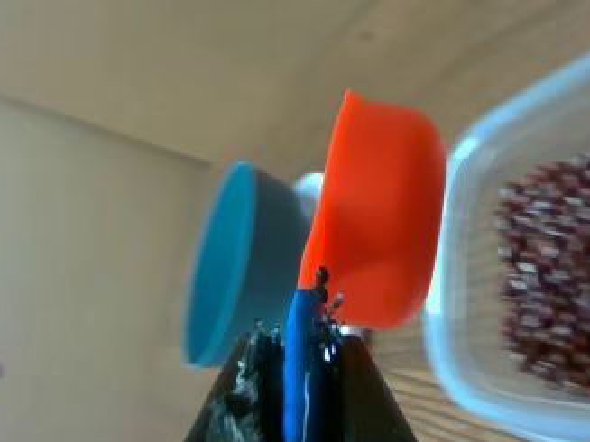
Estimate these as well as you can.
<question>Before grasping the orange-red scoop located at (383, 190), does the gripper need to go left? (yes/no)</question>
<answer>no</answer>
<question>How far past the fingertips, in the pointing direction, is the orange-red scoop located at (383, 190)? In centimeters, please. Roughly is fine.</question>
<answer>5</answer>
